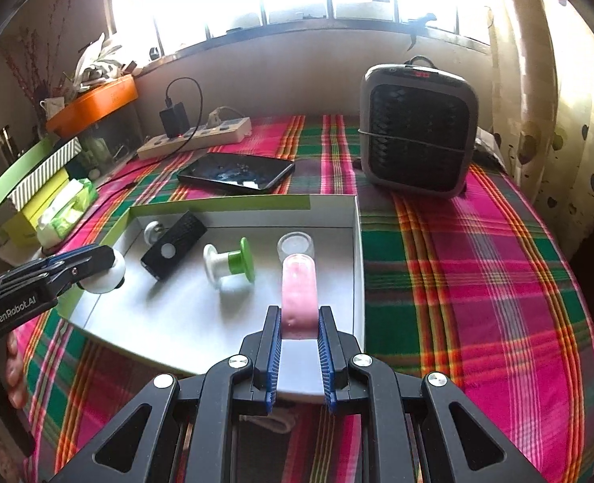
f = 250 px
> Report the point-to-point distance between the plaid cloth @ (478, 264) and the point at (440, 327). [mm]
78
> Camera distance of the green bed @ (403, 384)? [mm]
not visible
